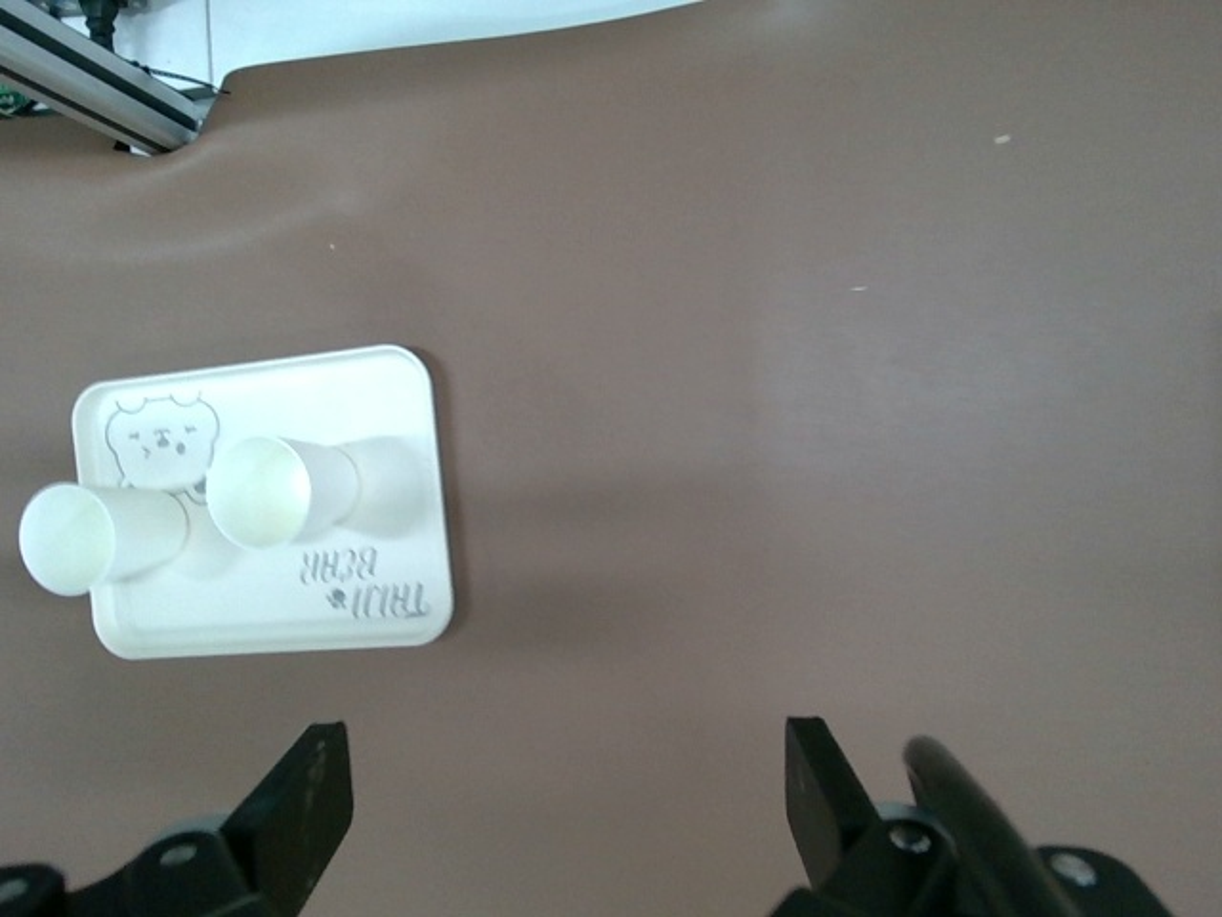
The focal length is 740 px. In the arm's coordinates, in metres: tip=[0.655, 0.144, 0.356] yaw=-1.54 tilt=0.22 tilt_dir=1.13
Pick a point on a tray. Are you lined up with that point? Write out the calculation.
Tray: at (405, 405)
Where the gripper would land: (697, 538)
Error right in the image ≈ -0.213 m
Error up in the image ≈ 0.096 m
Image right, in the arm's axes = (cos(yaw), sin(yaw)) = (cos(-1.54), sin(-1.54)) = (0.031, -1.000)
Image up, in the arm's axes = (-sin(yaw), cos(yaw)) = (1.000, 0.031)
Move = error right × image right + error up × image up = -0.213 × (0.031, -1.000) + 0.096 × (1.000, 0.031) = (0.089, 0.216) m
Target = tip + move = (0.655, 0.144) + (0.089, 0.216) = (0.744, 0.360) m
Length of the move = √(0.089² + 0.216²) = 0.234 m
Lined up (within 0.02 m)? 0.234 ≥ 0.02, so no
